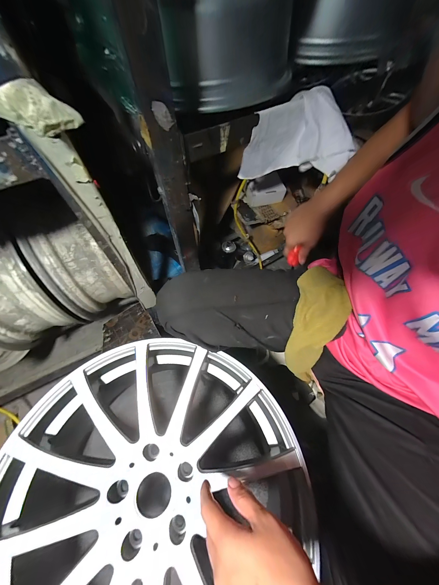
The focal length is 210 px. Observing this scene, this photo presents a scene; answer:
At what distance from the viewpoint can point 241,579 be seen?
0.173 m

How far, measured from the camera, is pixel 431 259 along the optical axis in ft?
0.664

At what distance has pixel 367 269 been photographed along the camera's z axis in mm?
295

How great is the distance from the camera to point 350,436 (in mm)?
339

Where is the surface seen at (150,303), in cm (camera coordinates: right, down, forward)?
(-20.1, 3.1, 60.2)

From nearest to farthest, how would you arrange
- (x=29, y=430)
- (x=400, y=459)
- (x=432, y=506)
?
1. (x=432, y=506)
2. (x=400, y=459)
3. (x=29, y=430)

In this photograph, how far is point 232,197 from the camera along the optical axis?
725mm

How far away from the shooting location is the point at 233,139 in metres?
0.394

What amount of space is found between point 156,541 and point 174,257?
630 mm

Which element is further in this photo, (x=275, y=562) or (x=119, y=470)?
(x=119, y=470)

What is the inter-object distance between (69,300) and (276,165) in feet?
2.011

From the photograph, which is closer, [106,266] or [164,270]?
[106,266]

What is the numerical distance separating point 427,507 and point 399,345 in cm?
18.7

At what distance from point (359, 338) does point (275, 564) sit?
31.4 cm

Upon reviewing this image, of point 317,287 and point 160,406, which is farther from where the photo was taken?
point 160,406

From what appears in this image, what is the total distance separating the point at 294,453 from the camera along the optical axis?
33.4cm

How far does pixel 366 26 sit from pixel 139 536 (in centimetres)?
118.8

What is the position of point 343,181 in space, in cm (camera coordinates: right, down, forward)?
(24.0, -21.5, 39.9)

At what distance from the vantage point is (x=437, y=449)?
0.937 feet

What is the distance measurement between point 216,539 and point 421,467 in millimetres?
281

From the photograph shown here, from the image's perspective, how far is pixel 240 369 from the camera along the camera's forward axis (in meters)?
0.398

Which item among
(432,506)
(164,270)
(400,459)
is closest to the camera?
(432,506)

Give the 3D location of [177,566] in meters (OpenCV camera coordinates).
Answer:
(-0.059, 0.382, 0.287)
